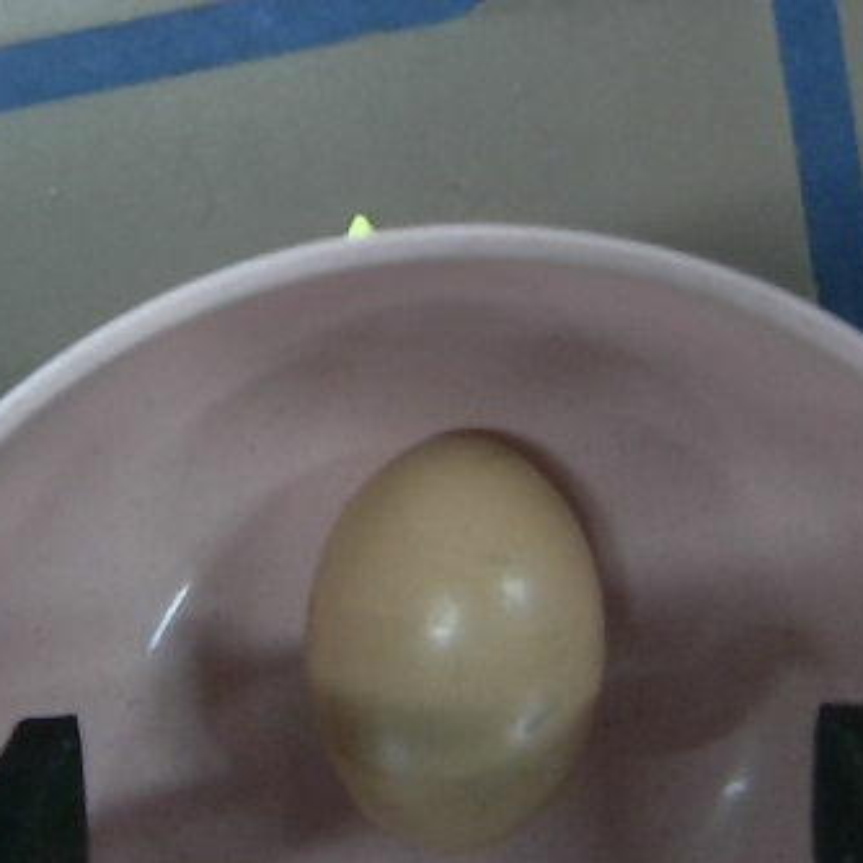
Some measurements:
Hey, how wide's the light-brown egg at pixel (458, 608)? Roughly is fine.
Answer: 4 centimeters wide.
